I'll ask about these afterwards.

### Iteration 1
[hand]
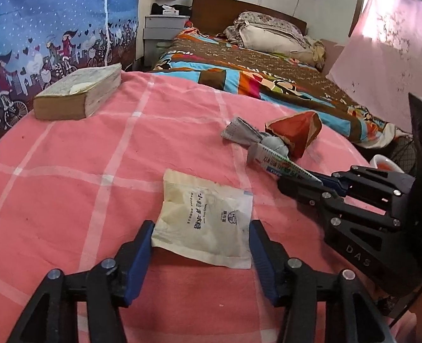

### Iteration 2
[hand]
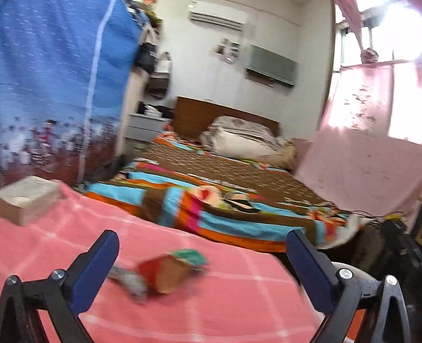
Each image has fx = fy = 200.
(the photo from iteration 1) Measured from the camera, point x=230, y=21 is 1736 millimetres away.

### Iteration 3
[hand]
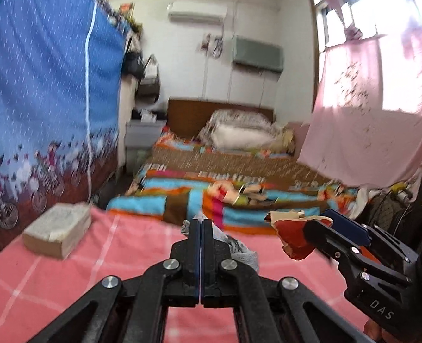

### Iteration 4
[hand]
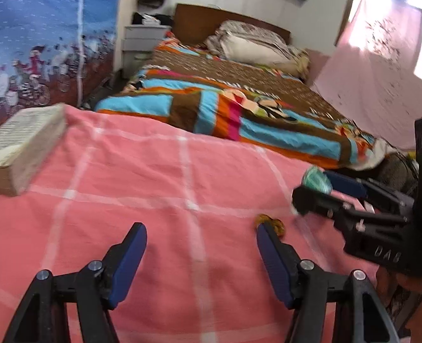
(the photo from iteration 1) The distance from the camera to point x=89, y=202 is 113 millimetres.
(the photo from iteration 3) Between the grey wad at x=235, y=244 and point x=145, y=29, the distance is 2962 millimetres.
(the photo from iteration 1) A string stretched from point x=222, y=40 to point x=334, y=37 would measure 1234 millimetres.
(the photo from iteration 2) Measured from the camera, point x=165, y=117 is 2298 millimetres away.
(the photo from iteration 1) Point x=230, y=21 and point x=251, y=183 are 2353 millimetres apart.
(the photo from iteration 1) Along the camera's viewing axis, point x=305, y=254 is 117 millimetres out.
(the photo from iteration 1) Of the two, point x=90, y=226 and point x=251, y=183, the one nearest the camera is point x=90, y=226.
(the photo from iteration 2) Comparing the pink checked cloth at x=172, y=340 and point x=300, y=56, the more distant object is point x=300, y=56.
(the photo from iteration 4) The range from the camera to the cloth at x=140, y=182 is 160 millimetres.
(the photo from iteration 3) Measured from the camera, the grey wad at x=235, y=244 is 135 millimetres away.
